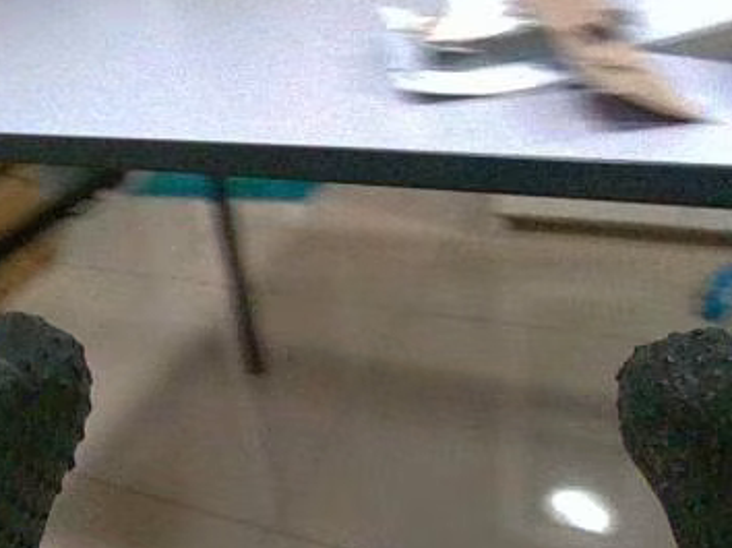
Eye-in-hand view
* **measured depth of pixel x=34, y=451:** 8.3 cm
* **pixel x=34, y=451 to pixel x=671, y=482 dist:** 6.9 cm
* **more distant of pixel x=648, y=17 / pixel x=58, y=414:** pixel x=648, y=17
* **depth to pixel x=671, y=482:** 9.5 cm
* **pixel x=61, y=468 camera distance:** 9.4 cm
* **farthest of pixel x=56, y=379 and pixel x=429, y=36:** pixel x=429, y=36
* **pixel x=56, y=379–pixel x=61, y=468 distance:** 1.1 cm
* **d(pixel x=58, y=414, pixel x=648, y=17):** 41.5 cm
